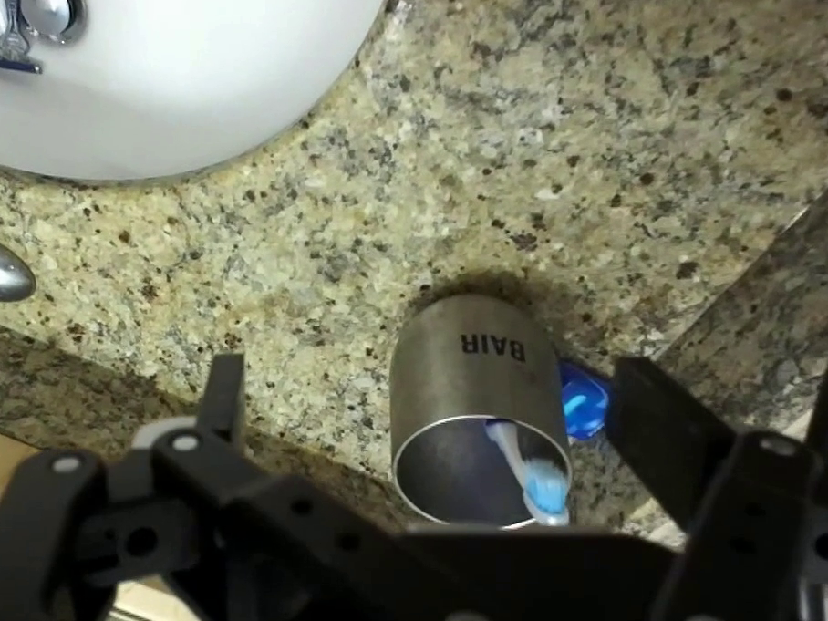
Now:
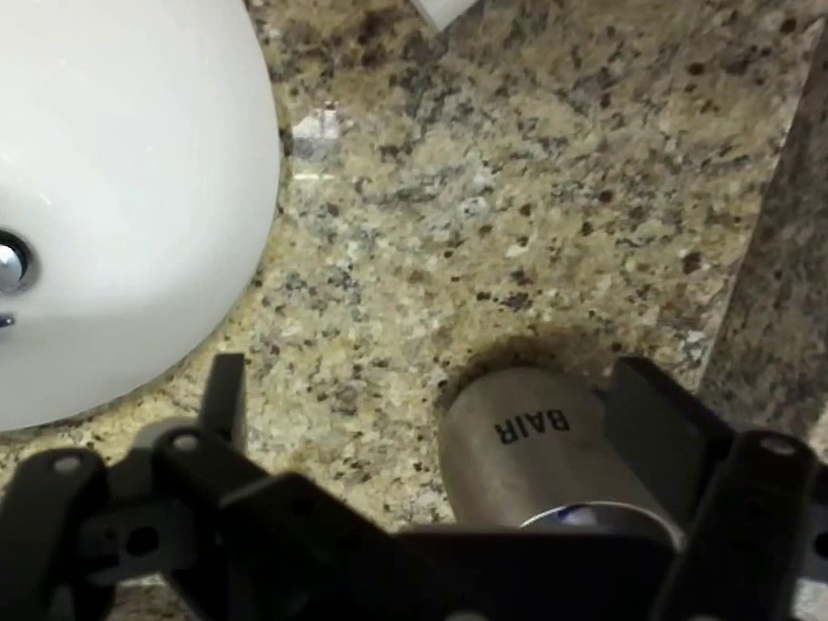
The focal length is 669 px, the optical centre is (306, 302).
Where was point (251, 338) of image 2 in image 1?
[276, 174]
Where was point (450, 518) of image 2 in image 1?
[377, 406]
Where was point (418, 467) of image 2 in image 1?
[369, 352]
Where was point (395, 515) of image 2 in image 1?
[330, 385]
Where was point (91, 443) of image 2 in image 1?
[88, 212]
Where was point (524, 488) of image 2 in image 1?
[465, 391]
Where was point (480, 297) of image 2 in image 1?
[494, 223]
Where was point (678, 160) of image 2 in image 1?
[724, 173]
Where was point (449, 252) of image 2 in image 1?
[488, 170]
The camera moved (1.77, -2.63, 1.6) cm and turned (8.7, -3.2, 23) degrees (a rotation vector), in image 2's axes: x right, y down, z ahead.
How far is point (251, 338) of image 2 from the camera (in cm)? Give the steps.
Same point in image 1: (276, 174)
Lens distortion: small
With the camera's turn undone = (276, 174) rotated by (-8.7, 3.2, -23) degrees = (286, 289)
Disparity in y = 289 - 338 = -49 px
Pixels from centre = 289 - 302 = -13 px
Depth = (focal length × move down - pixels from centre × move ahead) / disparity = (669 × (-2.63) - (-13) × 1.6) / (-49) = (-1759.47 - (-20.8)) / (-49) = -1738.67 / (-49) = 35.5 cm
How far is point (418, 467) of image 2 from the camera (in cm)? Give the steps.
Same point in image 1: (369, 352)
Lens distortion: small
With the camera's turn undone = (369, 352) rotated by (-8.7, 3.2, -23) degrees = (443, 417)
Disparity in y = 417 - 467 = -50 px
Pixels from centre = 417 - 302 = 115 px
Depth = (focal length × move down - pixels from centre × move ahead) / disparity = (669 × (-2.63) - 115 × 1.6) / (-50) = (-1759.47 - 184) / (-50) = -1943.47 / (-50) = 38.9 cm
